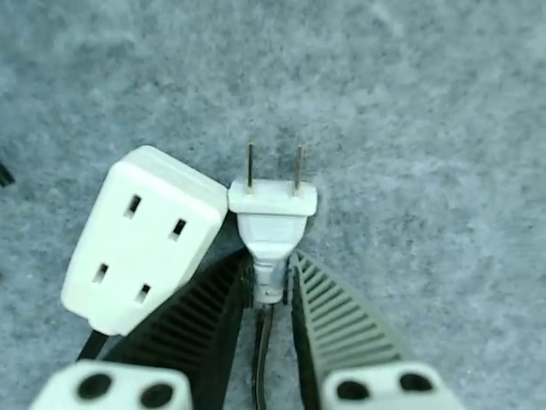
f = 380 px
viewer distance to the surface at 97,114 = 10.2 cm
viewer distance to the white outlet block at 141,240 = 9.7 cm
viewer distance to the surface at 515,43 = 9.7 cm
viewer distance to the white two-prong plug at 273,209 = 10.6 cm
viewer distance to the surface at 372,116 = 10.3 cm
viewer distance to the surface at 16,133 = 10.4 cm
